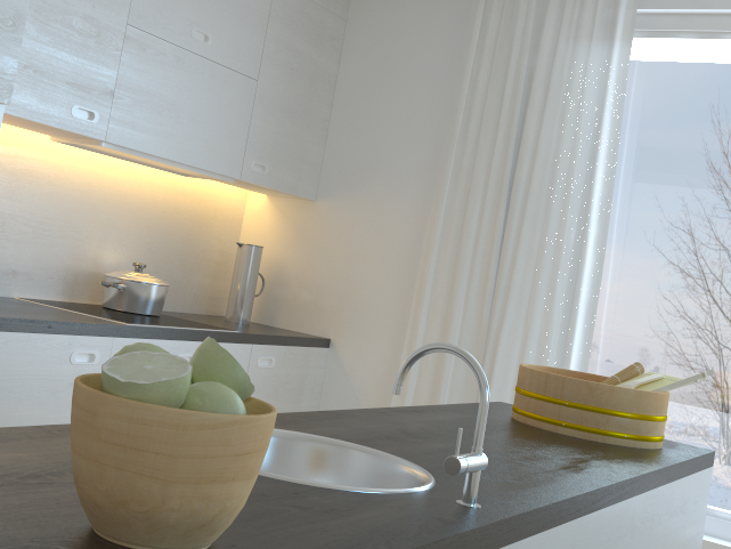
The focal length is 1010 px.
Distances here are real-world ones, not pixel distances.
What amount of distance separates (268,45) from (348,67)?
1.88 ft

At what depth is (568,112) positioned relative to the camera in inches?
157

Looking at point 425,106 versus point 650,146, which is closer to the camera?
point 650,146

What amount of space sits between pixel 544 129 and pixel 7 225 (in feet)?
6.87

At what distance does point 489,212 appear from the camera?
13.6ft

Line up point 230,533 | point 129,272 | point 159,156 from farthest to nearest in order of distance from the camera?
point 129,272 > point 159,156 > point 230,533

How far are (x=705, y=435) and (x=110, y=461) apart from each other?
3.29m

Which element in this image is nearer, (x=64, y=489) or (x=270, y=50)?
(x=64, y=489)

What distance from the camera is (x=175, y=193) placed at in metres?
4.35

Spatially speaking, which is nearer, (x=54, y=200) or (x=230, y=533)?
(x=230, y=533)

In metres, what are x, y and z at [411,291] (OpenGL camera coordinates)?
(0.19, -0.07, -4.35)

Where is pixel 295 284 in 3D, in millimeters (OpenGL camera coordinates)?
(-320, -46, -4634)

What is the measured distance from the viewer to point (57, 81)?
3164mm

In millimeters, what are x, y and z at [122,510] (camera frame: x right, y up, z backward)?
(-224, -217, -936)

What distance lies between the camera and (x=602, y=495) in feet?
6.01

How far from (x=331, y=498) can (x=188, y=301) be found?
3.30 m

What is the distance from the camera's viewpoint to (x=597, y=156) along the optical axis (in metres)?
3.94

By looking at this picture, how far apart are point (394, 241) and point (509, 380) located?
32.0 inches

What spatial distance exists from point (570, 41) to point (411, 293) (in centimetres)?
123

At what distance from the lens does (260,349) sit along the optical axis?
159 inches

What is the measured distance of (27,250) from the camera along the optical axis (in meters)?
3.67

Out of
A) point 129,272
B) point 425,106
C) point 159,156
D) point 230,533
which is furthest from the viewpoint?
point 425,106

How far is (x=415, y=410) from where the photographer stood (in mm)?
2449
